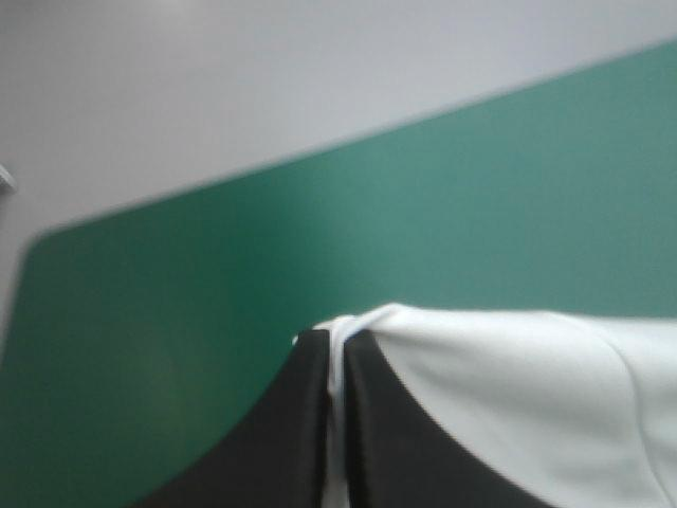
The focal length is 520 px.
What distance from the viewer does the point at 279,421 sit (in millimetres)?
79

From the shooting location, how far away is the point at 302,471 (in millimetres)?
66

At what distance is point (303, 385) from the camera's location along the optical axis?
90 mm

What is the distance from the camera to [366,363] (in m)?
0.097

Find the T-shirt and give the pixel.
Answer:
(509, 391)

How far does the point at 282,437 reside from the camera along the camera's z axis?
0.074m
